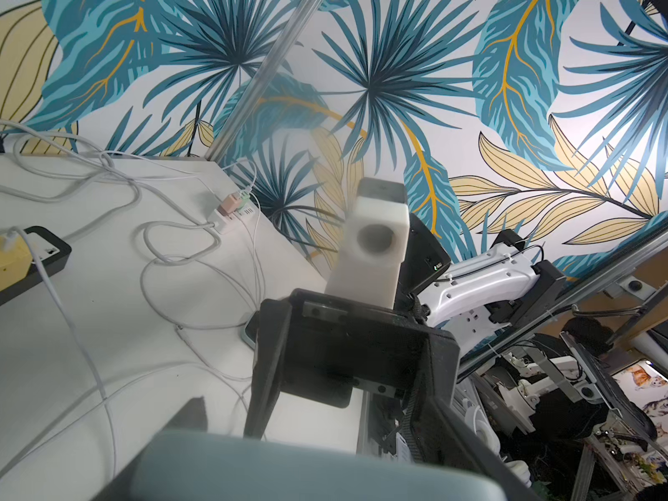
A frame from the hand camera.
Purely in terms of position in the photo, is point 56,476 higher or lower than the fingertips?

lower

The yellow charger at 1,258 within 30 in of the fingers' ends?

yes

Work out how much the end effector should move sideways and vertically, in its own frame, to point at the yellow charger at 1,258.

left: 11.3 in; down: 1.4 in

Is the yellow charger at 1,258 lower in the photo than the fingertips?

no

